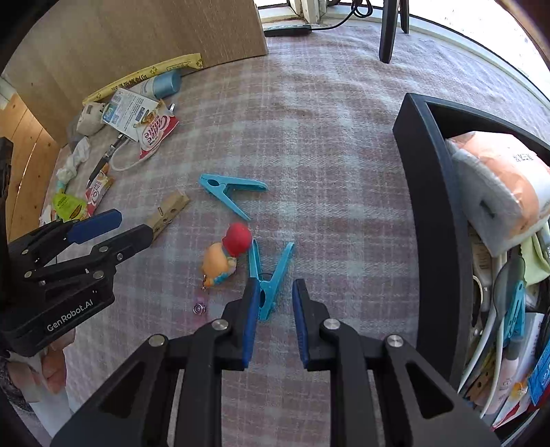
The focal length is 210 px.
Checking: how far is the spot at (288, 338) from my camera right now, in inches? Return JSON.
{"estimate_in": 5.1}
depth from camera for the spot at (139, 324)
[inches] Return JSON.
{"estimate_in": 6.0}
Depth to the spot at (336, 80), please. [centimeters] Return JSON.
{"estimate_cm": 17.0}
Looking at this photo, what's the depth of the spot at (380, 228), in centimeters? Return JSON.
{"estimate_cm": 13.5}
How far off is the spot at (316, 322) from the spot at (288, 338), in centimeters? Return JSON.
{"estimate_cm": 6.2}
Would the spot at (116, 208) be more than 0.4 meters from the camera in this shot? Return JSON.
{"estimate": false}
